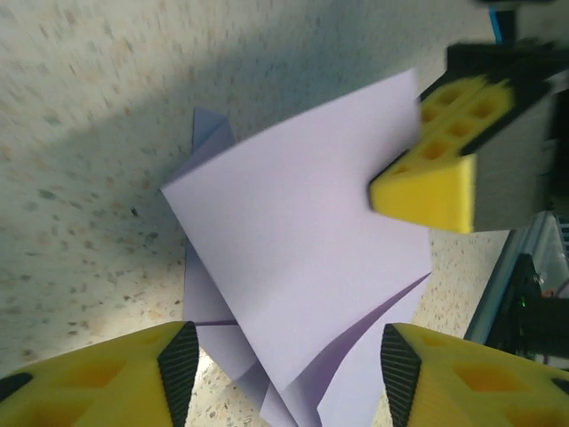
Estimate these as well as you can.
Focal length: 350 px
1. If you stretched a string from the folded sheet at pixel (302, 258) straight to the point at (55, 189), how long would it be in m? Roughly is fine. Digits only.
0.09
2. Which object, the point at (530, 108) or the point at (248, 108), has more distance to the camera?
point at (248, 108)
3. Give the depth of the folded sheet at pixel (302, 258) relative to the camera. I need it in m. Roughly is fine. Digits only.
0.13
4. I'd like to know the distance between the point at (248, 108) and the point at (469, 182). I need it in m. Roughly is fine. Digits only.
0.11
